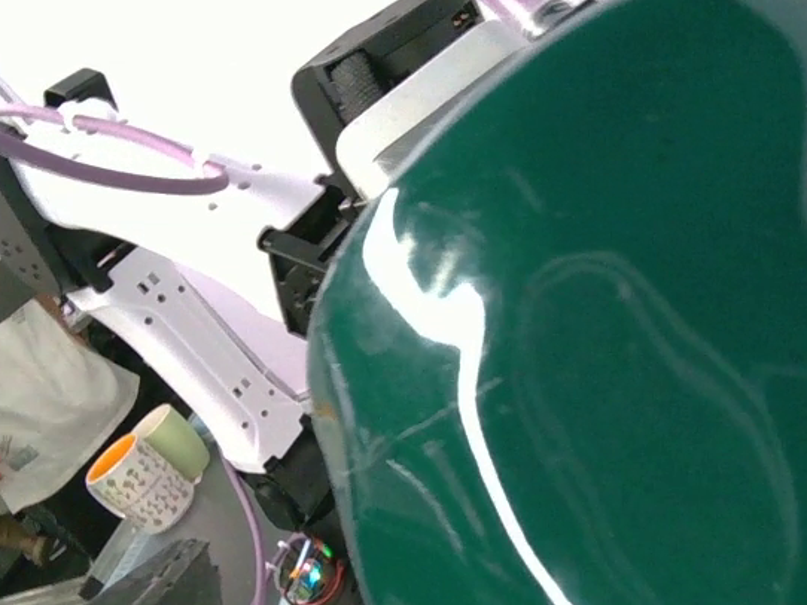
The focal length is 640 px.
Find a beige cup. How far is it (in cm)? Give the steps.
Pixel: (137, 485)
Edge pixels: (103, 454), (176, 520)
Apparent span = sqrt((176 - 103)**2 + (520 - 454)**2) = 98 px
Real span ~ 13.6 cm
Distance from the camera = focal length * real span / apparent span = 640 * 13.6 / 98 = 88.8 cm
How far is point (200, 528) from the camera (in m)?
0.825
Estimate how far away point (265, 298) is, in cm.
30.8
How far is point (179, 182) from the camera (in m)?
0.302
